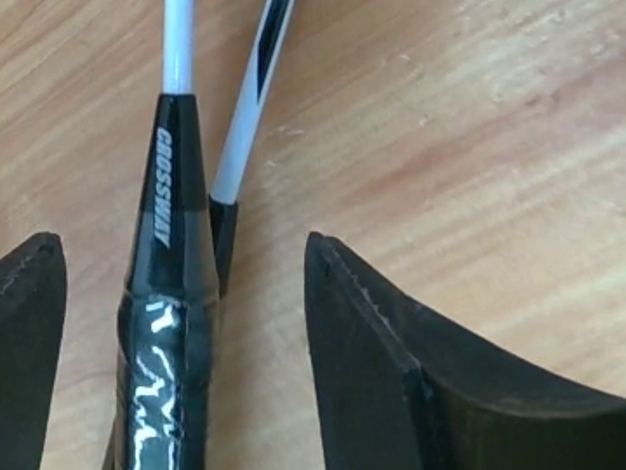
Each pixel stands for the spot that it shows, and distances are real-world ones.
**Question:** Tell me how far it is between point (226, 321) and point (449, 429). A rough figure will do.
**Answer:** 6 in

**Question:** Is point (526, 150) at less than 4 in from the camera?
**Answer:** nope

**Question:** What's the camera depth reading for point (138, 68)? A rough figure will do.
**Answer:** 8 in

**Question:** distance from camera to point (59, 277)? A rough figure will do.
**Answer:** 5 in

**Question:** camera to point (6, 227) distance pls
A rough figure will do.
**Answer:** 9 in

**Question:** Which is nearest the camera out of point (226, 321) and point (449, 429)?
**Answer:** point (449, 429)

**Question:** How far away from the viewer does point (362, 174) sit? A rough figure will do.
**Answer:** 8 in

**Question:** Can you estimate how far point (138, 68) is from point (59, 277)? A rough figure will do.
**Answer:** 3 in

